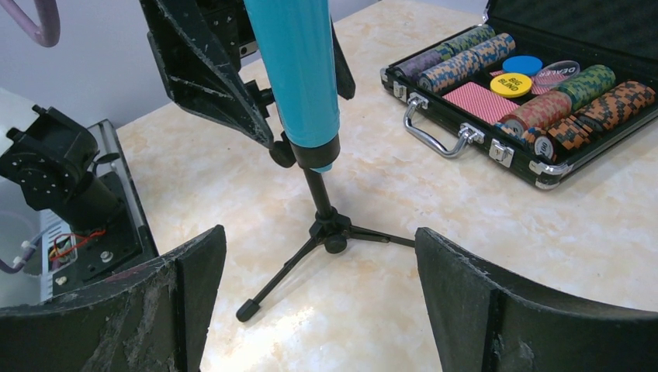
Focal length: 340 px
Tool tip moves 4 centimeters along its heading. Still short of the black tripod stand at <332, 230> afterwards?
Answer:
Yes
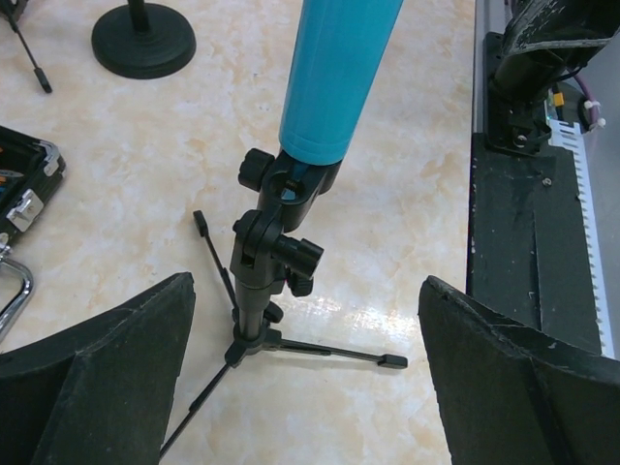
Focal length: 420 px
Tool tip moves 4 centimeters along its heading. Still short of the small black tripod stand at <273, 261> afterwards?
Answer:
No
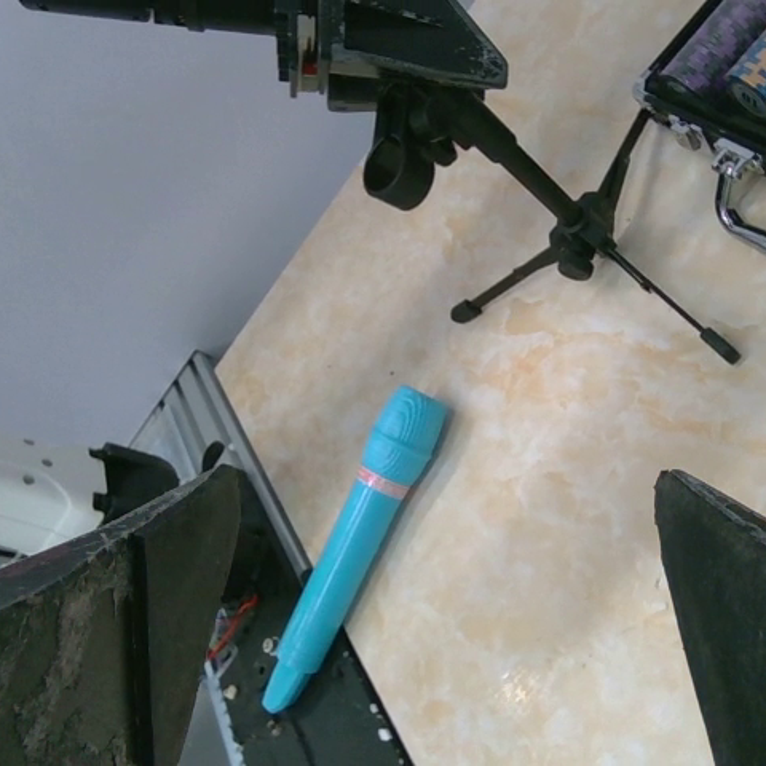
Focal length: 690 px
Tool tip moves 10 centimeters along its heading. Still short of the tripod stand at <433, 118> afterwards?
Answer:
Yes
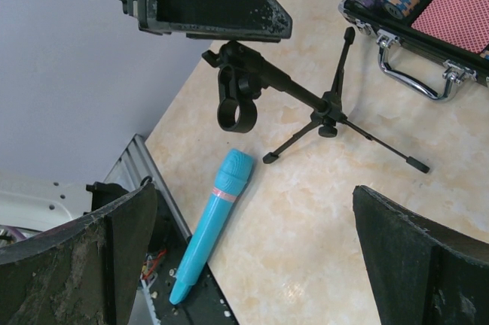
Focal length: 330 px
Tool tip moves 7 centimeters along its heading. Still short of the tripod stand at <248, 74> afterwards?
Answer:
Yes
